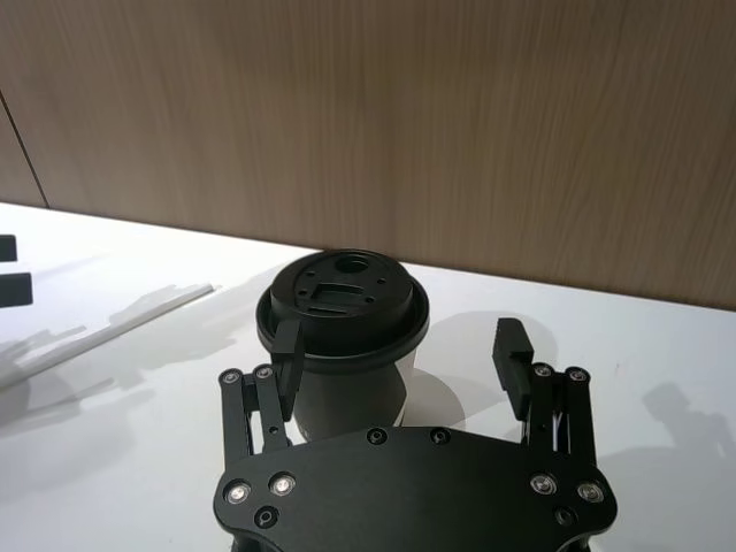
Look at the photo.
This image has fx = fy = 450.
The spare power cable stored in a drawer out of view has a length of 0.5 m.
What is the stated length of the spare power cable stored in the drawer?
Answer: 0.5 m
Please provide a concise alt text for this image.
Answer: A robotic gripper is positioned near a lidded cup on a tabletop.
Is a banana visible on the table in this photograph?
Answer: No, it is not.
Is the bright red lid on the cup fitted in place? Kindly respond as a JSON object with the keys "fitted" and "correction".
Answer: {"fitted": true, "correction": "The lid on the cup is black, not bright red."}
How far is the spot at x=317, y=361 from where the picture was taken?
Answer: around 8.2 inches
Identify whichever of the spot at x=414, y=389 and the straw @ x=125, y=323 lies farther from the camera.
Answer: the straw @ x=125, y=323
